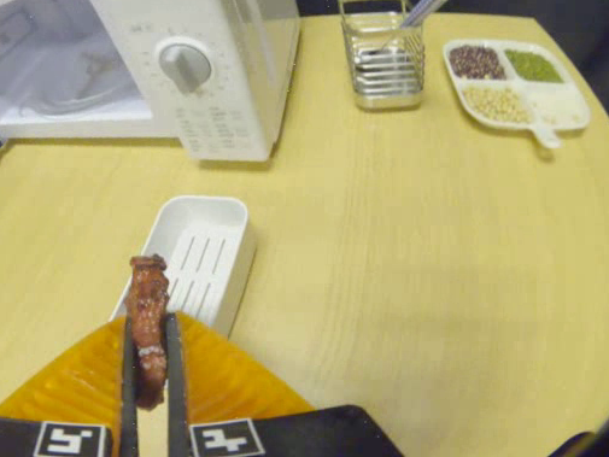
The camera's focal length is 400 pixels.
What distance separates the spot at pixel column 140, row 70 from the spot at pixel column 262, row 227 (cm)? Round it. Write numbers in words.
sixteen centimetres
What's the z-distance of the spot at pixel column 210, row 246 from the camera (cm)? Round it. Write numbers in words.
twenty-seven centimetres
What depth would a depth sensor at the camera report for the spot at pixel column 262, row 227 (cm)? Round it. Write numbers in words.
twenty-nine centimetres
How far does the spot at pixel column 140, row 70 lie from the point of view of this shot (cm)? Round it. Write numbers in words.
twenty-three centimetres
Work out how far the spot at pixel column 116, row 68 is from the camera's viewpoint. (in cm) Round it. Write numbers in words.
thirty-eight centimetres
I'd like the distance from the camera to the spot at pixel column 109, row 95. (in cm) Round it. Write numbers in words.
thirty-five centimetres
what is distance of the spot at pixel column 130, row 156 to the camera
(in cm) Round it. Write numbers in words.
thirty-five centimetres
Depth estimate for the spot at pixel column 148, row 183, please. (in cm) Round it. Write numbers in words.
thirty-three centimetres
